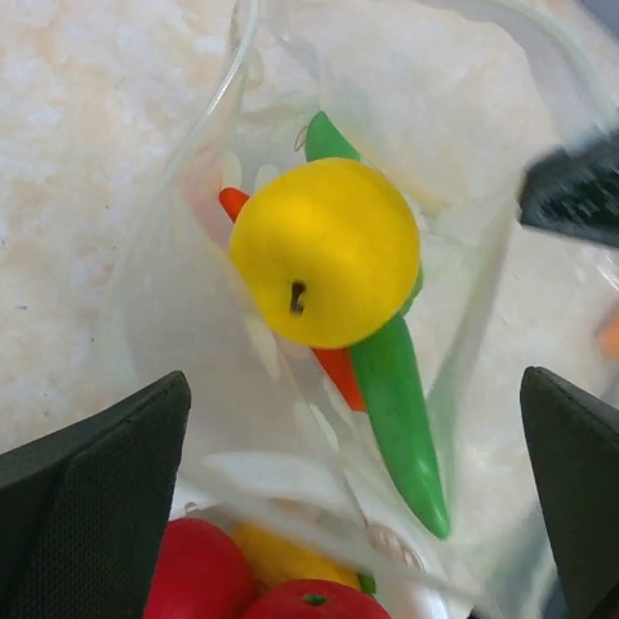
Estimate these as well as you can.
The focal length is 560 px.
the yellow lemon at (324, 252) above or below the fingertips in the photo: above
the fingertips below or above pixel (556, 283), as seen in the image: below
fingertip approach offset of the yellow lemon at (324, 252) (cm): 6.3
